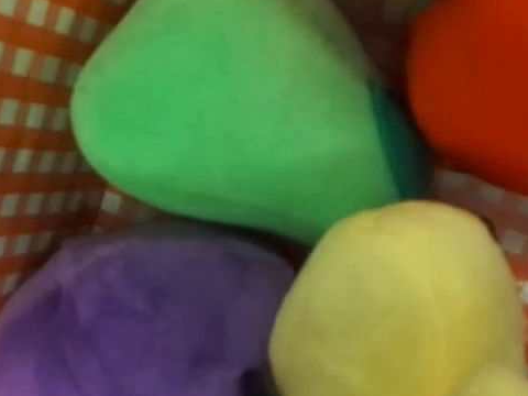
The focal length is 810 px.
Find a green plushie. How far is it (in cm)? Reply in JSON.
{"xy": [240, 123], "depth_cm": 15.8}
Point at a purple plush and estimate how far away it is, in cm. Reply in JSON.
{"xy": [128, 334], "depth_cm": 17.1}
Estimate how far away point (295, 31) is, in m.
0.16
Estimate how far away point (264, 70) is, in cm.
15.6
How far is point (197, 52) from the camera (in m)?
0.15
